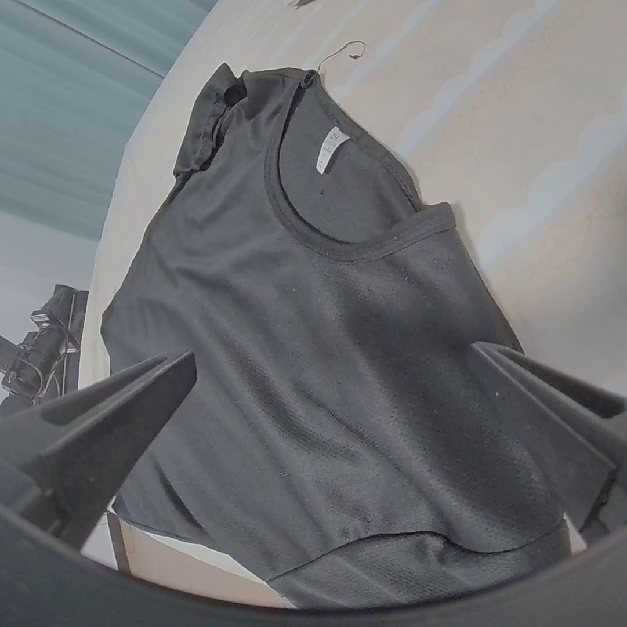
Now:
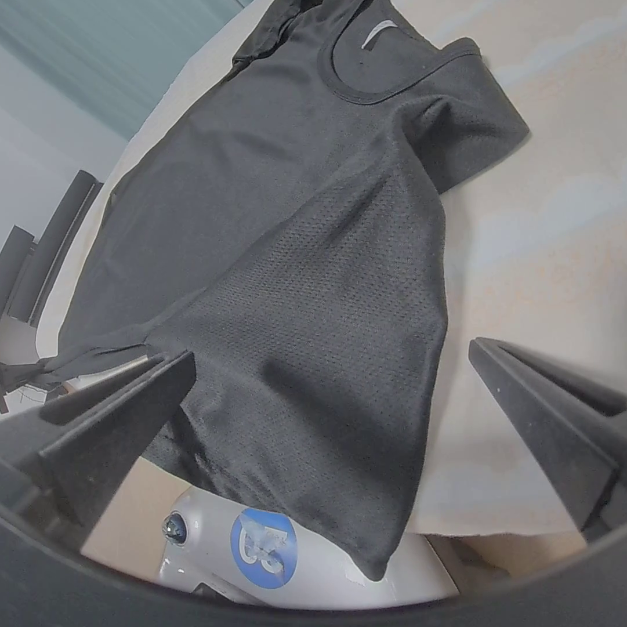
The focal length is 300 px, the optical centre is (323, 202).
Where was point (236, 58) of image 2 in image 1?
[177, 172]
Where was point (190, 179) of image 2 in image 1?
[184, 337]
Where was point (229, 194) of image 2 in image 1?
[238, 370]
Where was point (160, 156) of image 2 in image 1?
[138, 292]
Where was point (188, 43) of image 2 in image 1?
[121, 127]
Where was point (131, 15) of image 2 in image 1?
[56, 117]
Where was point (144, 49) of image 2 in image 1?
[79, 146]
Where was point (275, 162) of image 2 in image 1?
[276, 340]
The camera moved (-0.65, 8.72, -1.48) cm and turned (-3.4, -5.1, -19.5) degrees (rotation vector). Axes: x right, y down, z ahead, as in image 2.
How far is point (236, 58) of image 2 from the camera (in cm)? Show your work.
Match in image 1: (177, 172)
Lens distortion: too large to triangulate
Estimated depth ≈ 39.5 cm
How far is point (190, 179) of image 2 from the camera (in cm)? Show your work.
Match in image 1: (184, 337)
Lens distortion: too large to triangulate
Estimated depth ≈ 28.5 cm
